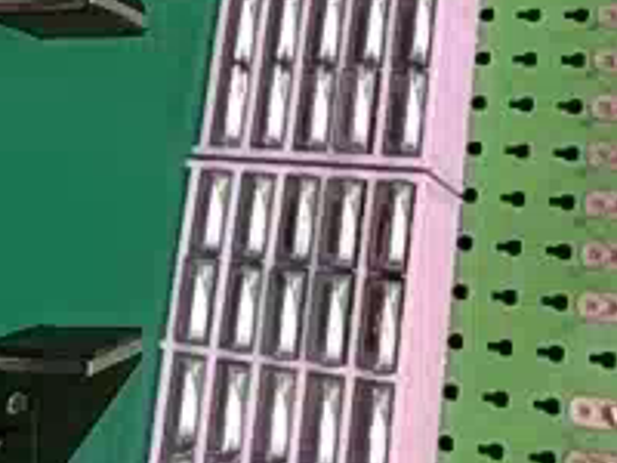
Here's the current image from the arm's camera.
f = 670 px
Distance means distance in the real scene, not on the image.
The distance of the spot at pixel 316,402 from the spot at pixel 303,220 is about 149 millimeters.
Seen from the camera, the spot at pixel 316,402 lies at a depth of 561 millimeters.
The direct distance between the spot at pixel 91,109 and the spot at pixel 612,103 works out to 476 millimeters.
The camera is separated from the spot at pixel 303,220 by 574 millimeters.
